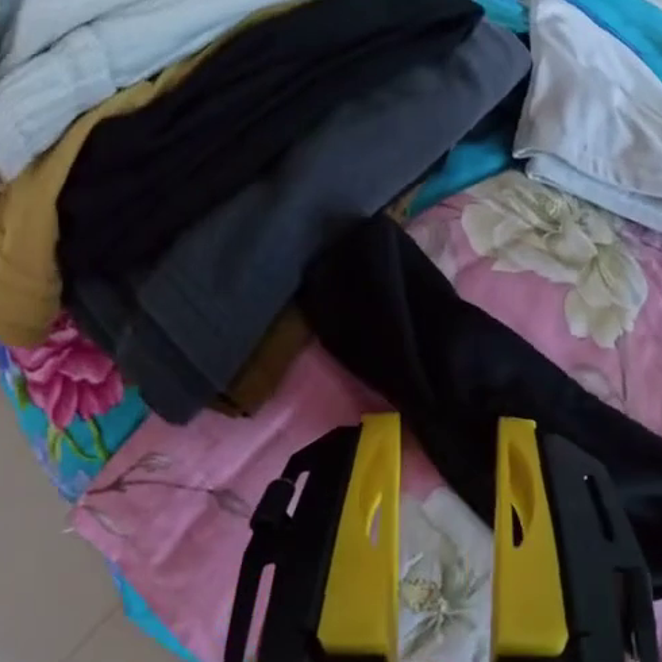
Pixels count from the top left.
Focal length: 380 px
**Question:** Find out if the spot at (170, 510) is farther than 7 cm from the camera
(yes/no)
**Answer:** yes

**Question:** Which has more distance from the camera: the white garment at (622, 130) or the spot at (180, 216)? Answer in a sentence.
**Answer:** Measured from the camera, the farther of the spot at (180, 216) and the white garment at (622, 130) is the white garment at (622, 130).

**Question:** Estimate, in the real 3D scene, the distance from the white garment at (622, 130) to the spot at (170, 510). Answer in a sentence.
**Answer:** In the real scene, the white garment at (622, 130) and the spot at (170, 510) are separated by 39.9 cm, point to point.

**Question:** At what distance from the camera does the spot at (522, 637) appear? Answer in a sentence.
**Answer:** The camera sees the spot at (522, 637) at a depth of 4.5 cm.

